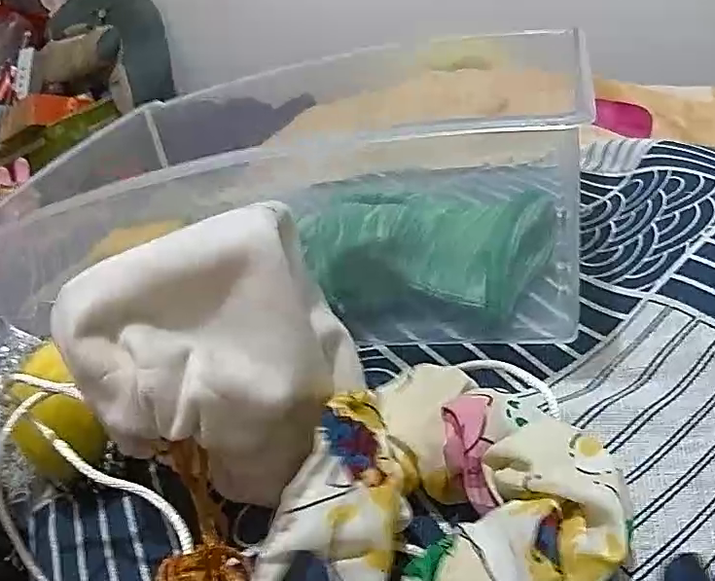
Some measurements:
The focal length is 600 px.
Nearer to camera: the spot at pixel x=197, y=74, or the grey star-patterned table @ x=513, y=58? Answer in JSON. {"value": null}
Point to the green cloth, then give the depth in inches. Answer in JSON. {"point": [429, 248], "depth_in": 6.6}
Between the spot at pixel x=430, y=454 and the spot at pixel x=64, y=79, which is at greater depth? Answer in JSON. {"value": "spot at pixel x=64, y=79"}
how far between the white drawstring pouch @ x=206, y=344 and the spot at pixel x=235, y=519
I need it in inches. Answer in JSON. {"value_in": 1.9}
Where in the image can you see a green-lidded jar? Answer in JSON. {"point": null}
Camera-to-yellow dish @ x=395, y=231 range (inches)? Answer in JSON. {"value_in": null}
